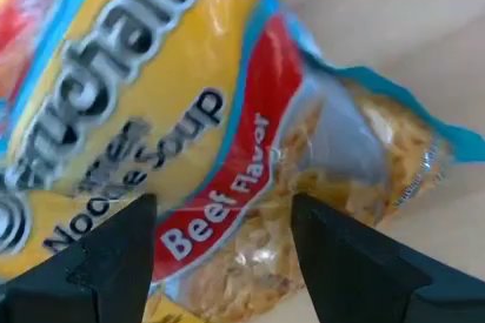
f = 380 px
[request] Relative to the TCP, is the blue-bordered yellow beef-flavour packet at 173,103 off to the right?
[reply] nope
